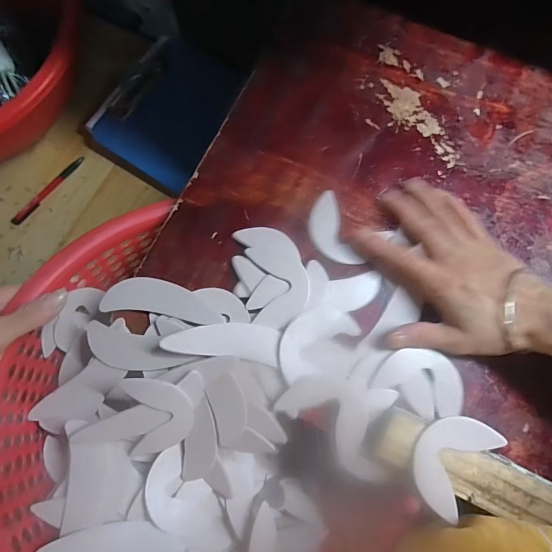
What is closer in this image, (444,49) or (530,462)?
(530,462)

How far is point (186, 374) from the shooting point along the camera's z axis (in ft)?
0.905

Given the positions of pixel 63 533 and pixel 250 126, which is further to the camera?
pixel 250 126

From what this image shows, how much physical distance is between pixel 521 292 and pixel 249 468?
0.254m

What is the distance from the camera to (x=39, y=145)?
0.587 m

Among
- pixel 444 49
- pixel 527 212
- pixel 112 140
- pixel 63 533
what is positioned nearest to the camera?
pixel 63 533

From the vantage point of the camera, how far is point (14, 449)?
0.909ft

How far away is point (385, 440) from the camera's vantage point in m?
0.270

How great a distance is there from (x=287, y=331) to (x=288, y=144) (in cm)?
16.6

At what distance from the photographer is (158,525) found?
0.914 ft

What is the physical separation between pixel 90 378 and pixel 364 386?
8.15 inches

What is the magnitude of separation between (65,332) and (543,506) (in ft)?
1.213

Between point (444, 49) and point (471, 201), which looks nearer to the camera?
point (471, 201)

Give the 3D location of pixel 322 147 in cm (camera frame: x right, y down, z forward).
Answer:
(4.1, -11.3, 34.0)

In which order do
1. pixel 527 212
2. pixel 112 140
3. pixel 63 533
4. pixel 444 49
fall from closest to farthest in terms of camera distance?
pixel 63 533 → pixel 527 212 → pixel 444 49 → pixel 112 140

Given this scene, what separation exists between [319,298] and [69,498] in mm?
231

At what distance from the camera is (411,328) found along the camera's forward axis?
282 millimetres

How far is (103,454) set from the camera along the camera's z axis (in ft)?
0.924

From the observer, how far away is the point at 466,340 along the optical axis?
27.2 centimetres

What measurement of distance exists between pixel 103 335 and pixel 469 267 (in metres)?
0.280

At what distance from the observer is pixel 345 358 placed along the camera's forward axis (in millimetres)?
290

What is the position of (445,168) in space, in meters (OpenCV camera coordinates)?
(0.149, -0.094, 0.339)

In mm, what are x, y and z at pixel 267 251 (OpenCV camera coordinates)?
(-7, -20, 309)
